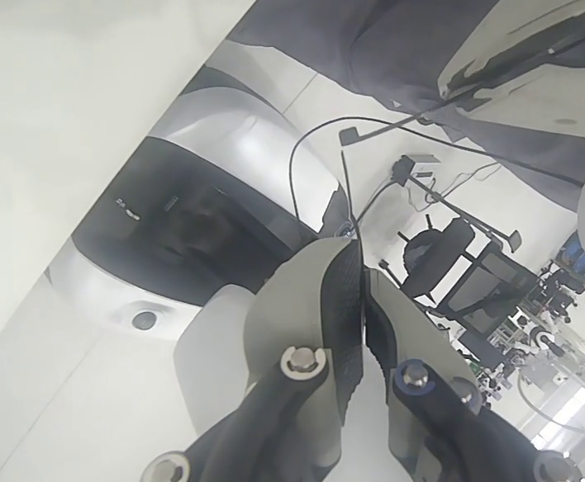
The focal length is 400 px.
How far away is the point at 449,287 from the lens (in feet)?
7.239

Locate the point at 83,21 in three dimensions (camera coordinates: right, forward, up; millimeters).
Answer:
(-119, 255, 126)

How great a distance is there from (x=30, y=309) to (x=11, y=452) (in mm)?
632

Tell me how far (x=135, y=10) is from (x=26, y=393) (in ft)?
4.532

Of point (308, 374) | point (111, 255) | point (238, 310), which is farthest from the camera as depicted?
point (111, 255)

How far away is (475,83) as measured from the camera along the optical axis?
0.307 ft

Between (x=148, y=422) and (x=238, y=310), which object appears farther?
(x=148, y=422)

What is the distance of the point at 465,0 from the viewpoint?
51.4 centimetres

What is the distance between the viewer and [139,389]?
159.5 centimetres

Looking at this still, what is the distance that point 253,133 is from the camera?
0.822 metres

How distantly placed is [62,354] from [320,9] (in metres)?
1.205

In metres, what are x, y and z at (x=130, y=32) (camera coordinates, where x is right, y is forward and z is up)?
(-0.099, 0.274, 0.129)

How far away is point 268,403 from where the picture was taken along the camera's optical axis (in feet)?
0.262

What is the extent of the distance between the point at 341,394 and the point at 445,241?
6.093ft

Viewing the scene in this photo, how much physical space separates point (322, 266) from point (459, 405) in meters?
0.047

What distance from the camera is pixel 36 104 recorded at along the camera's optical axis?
0.268m

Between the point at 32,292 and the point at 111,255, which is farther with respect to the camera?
the point at 32,292

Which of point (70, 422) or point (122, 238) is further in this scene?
point (70, 422)

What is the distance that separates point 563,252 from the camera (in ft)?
10.649

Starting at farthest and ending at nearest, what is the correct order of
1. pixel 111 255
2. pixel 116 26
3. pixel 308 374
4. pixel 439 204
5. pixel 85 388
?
1. pixel 439 204
2. pixel 85 388
3. pixel 111 255
4. pixel 116 26
5. pixel 308 374

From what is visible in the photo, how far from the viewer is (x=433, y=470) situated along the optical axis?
7.0 centimetres

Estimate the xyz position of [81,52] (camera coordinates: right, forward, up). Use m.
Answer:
(-0.125, 0.265, 0.112)

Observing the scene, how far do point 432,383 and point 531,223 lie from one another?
3489mm
